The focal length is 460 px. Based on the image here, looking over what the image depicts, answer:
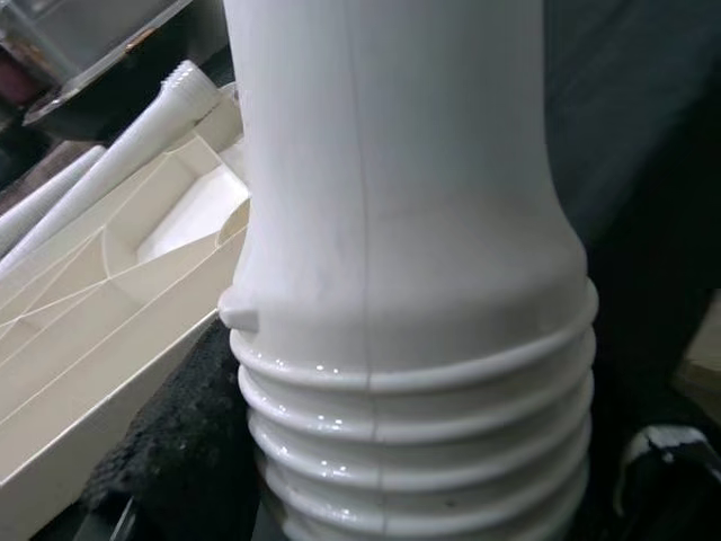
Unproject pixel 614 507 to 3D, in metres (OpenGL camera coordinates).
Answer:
(0.033, -0.030, -0.059)

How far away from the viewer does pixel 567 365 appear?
60 mm

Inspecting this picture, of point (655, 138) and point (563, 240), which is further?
point (655, 138)

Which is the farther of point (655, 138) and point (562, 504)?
point (655, 138)

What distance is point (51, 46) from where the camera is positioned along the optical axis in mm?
669

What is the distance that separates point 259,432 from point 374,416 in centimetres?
1.9

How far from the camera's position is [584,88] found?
0.235 metres

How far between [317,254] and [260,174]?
0.049ft

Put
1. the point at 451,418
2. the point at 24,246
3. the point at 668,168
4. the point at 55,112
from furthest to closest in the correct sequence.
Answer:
the point at 55,112 > the point at 24,246 > the point at 668,168 > the point at 451,418

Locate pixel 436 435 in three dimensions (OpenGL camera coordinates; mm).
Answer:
(9, -19, -55)

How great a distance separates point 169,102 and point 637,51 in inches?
15.47

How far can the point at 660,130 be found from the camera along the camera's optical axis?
0.626 ft

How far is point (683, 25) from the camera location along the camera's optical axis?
22.9 centimetres

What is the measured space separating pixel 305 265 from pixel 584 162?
0.599ft

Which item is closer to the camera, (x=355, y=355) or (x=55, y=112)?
(x=355, y=355)

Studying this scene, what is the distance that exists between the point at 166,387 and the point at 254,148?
3.6 centimetres

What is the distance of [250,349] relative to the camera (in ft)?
0.211

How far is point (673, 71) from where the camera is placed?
0.210 m

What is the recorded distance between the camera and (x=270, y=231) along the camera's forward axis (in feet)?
0.203

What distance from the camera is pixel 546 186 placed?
0.063m

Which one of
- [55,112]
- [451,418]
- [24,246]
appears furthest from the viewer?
[55,112]

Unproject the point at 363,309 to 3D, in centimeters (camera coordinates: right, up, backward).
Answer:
(0.0, -0.4, -5.6)
